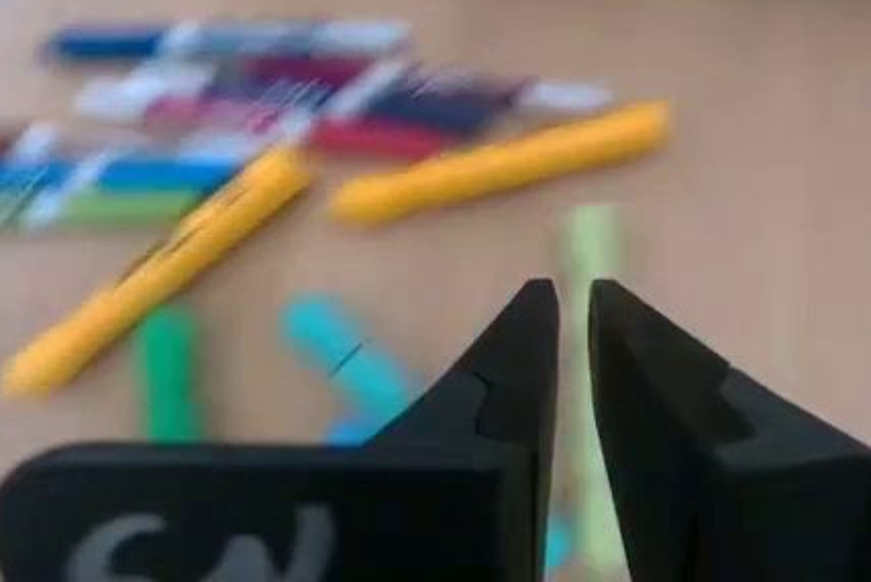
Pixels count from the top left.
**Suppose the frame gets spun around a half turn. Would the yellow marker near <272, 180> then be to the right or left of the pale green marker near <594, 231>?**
right

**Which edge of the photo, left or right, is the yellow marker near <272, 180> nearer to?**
left

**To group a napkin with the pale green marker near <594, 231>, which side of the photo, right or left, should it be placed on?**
right

